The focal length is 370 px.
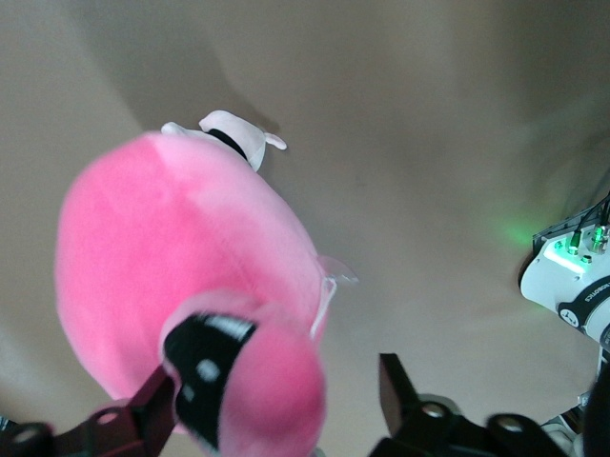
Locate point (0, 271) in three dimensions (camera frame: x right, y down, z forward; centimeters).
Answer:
(-40.3, 5.5, 48.1)

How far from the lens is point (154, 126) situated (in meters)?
0.456

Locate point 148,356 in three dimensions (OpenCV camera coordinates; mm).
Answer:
(-69, 55, 159)

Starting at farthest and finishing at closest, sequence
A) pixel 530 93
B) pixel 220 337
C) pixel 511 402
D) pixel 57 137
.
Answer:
pixel 511 402, pixel 530 93, pixel 57 137, pixel 220 337

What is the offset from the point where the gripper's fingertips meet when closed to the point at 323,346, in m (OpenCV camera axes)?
(0.042, 0.160, 0.534)

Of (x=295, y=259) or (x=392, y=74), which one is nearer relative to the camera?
(x=295, y=259)

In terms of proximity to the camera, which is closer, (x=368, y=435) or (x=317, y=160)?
(x=317, y=160)

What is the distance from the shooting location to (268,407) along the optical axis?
129mm

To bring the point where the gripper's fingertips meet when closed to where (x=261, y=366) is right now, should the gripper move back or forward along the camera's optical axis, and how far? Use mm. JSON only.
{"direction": "back", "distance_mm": 31}

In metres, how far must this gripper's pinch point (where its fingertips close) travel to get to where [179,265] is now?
0.064

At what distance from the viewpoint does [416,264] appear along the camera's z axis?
2.208ft

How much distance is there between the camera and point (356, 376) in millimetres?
763

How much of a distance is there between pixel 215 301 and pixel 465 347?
812mm

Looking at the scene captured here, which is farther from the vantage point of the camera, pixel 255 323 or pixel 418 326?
pixel 418 326

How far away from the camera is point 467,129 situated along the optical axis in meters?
0.579

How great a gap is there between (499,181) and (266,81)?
1.441 feet

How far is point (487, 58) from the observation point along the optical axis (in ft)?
1.762

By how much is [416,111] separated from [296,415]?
1.652ft

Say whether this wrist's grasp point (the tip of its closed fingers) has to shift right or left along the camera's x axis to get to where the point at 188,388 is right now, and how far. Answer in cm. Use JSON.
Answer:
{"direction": "left", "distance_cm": 3.2}

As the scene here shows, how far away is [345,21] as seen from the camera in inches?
18.23

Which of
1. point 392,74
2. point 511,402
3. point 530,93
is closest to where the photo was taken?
point 392,74

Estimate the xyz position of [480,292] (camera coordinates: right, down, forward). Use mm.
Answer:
(357, 129, 756)

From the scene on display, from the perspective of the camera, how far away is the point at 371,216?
600 millimetres

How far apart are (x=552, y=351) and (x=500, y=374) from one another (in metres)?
0.151

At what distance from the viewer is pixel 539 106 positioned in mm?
598

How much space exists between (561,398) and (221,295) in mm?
1265

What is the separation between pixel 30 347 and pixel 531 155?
859 mm
